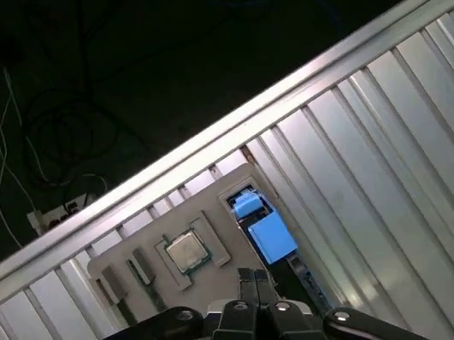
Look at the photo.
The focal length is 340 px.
A grasp on the processor chip requires a jaw opening of about 0.035 metres.
The processor chip lies at roughly 0.343 metres from the camera.
